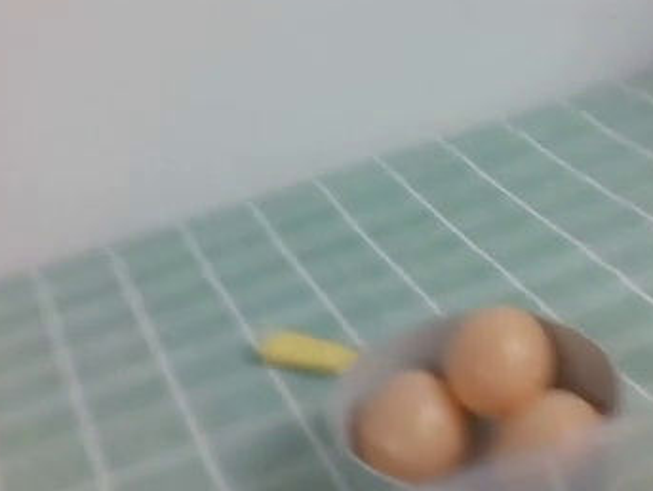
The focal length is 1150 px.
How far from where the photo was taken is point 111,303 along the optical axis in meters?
0.713

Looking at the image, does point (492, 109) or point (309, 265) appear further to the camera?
point (492, 109)

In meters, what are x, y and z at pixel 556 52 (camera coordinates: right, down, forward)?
(0.168, -0.141, 0.837)

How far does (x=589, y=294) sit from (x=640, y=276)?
0.031 m

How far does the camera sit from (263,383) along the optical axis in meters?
0.603

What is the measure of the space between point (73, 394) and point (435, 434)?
0.775ft

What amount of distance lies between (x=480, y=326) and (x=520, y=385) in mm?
31

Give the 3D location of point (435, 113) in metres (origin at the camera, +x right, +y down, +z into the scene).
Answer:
(0.078, -0.095, 0.821)

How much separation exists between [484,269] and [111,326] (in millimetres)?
221

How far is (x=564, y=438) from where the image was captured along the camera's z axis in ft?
1.435

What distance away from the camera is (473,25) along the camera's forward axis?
80.1cm

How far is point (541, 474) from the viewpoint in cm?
41.8

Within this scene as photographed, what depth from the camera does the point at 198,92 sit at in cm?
74.9

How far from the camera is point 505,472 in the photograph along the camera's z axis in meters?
0.414

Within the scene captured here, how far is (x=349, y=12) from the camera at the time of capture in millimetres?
761

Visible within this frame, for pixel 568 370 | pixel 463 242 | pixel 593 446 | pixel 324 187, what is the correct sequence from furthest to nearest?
pixel 324 187 > pixel 463 242 > pixel 568 370 > pixel 593 446

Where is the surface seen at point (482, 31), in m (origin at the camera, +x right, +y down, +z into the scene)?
(0.110, -0.151, 0.806)

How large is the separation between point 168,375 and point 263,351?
0.175ft

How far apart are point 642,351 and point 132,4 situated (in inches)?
14.35

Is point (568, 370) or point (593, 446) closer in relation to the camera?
point (593, 446)

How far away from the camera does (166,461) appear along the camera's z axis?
561mm

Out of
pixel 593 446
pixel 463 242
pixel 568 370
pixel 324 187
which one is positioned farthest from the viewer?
pixel 324 187

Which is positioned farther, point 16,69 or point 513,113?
point 513,113
